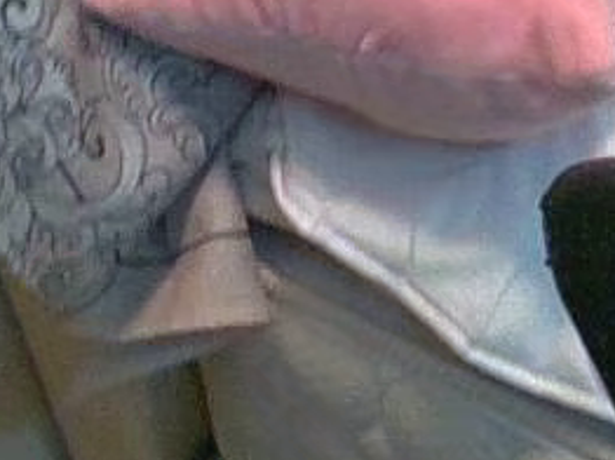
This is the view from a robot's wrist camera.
What distance separates the spot at pixel [257, 99] from the camera?
[A] 52.5 centimetres
[B] 29.9 centimetres
=> [A] 52.5 centimetres
I want to know how far the spot at pixel [8, 71] is from the camera.
[A] 44.4 centimetres
[B] 24.3 centimetres
=> [A] 44.4 centimetres
how about the spot at pixel [104, 245], is it farther than 20 centimetres from the camera
[A] No
[B] Yes
=> [B] Yes
Could you estimate how far the spot at pixel [287, 59] is from the camera?
[A] 45.0 centimetres
[B] 88.9 centimetres
=> [A] 45.0 centimetres
